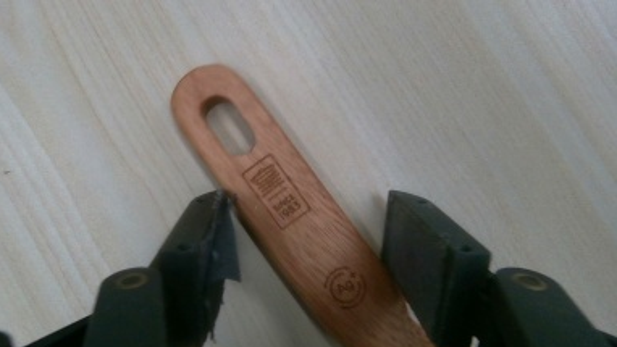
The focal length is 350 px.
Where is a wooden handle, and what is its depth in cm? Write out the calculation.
Location: (325, 262)
Opposite edges: (278, 272), (346, 218)
Size in pixels = sqrt((346 - 278)^2 + (272 - 218)^2) = 87 px
Actual size: about 2.6 cm
Distance from the camera = focal length * actual size / size in pixels = 350 * 2.6 / 87 = 10.5 cm
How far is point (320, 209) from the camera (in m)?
0.105
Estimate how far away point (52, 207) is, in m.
0.114
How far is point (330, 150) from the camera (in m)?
0.115
